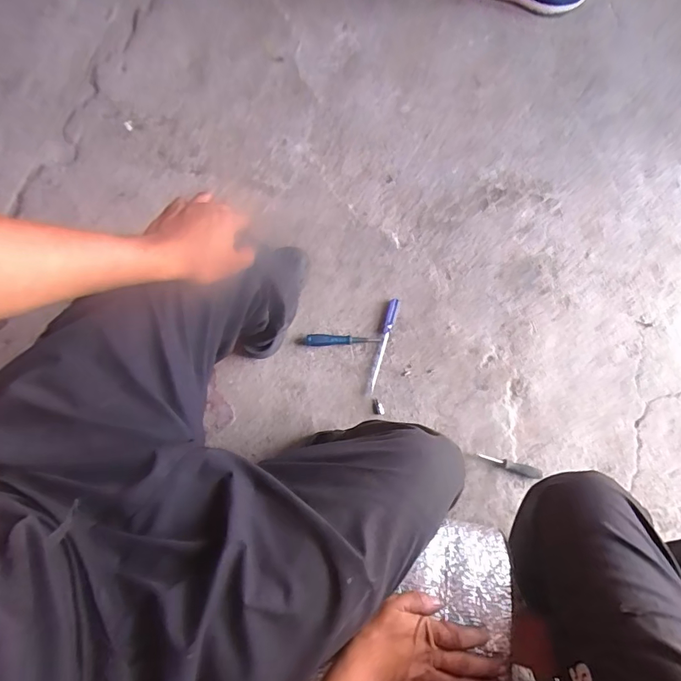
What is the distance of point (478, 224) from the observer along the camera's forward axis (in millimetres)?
1111

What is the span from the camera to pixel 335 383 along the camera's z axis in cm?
101.0

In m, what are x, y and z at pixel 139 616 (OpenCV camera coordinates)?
(-0.166, 0.229, 0.363)

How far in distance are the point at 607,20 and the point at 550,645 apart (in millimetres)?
1581

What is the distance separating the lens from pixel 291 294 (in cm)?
87.6

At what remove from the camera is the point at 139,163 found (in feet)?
3.707

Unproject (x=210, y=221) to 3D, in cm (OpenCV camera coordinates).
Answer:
(-14.6, -13.4, 49.5)

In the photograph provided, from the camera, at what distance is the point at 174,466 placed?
415mm

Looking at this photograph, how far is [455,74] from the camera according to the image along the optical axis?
1.196m

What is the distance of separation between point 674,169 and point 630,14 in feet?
1.735

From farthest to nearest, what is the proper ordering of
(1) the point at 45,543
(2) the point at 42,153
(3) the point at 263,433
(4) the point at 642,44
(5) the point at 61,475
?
1. (4) the point at 642,44
2. (2) the point at 42,153
3. (3) the point at 263,433
4. (5) the point at 61,475
5. (1) the point at 45,543

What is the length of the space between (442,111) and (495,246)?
0.403 meters

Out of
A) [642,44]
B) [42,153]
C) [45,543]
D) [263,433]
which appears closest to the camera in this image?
[45,543]

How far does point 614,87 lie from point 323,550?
56.10 inches

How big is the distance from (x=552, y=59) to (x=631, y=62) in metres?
0.219

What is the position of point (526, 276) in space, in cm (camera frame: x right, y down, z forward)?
(45.1, -15.6, 106.5)

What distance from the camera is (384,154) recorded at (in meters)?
1.145

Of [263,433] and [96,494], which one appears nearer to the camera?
[96,494]

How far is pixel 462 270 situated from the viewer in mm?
1068

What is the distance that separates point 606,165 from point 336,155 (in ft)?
2.325

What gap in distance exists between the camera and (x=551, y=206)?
111.9 cm

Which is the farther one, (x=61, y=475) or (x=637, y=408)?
(x=637, y=408)

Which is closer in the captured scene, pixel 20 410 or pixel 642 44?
pixel 20 410
